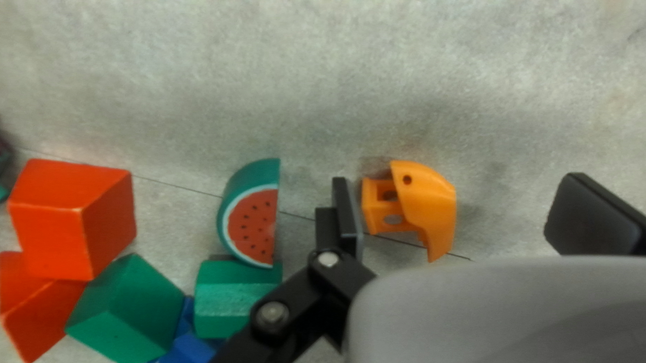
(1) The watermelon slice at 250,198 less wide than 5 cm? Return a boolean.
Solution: True
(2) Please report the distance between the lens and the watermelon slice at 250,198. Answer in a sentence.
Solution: In camera coordinates, the watermelon slice at 250,198 has a depth of 0.15 m.
